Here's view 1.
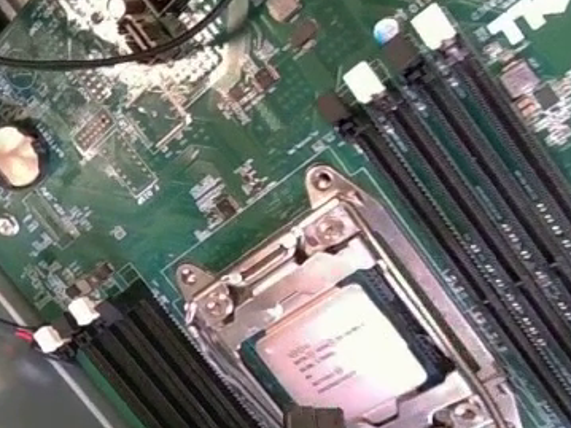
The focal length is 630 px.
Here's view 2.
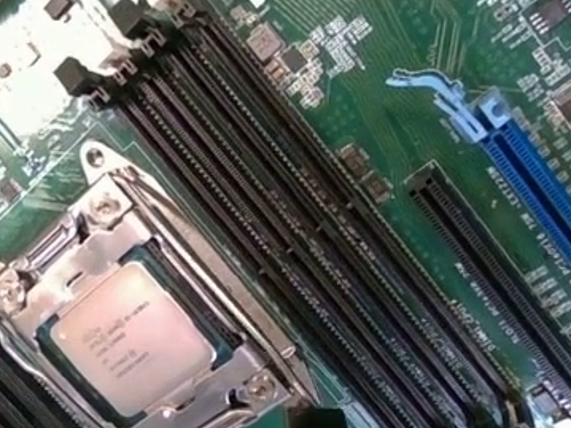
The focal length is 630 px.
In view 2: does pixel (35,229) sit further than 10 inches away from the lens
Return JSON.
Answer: {"answer": false}
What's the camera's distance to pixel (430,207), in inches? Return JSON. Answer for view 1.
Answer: {"answer_in": 6.8}
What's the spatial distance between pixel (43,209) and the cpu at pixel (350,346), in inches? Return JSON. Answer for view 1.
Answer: {"answer_in": 4.5}
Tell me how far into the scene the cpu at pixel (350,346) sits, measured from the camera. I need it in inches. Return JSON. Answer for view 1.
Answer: {"answer_in": 7.5}
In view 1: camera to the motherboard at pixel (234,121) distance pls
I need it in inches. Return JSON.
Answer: {"answer_in": 7.4}
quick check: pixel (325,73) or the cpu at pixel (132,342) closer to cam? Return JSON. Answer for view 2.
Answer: {"answer": "pixel (325,73)"}
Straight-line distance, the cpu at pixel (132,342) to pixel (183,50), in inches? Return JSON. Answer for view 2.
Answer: {"answer_in": 3.4}
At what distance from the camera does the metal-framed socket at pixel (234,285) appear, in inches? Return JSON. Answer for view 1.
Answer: {"answer_in": 7.8}
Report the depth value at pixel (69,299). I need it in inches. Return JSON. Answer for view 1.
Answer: {"answer_in": 8.8}
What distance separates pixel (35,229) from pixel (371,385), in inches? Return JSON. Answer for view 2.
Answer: {"answer_in": 4.4}
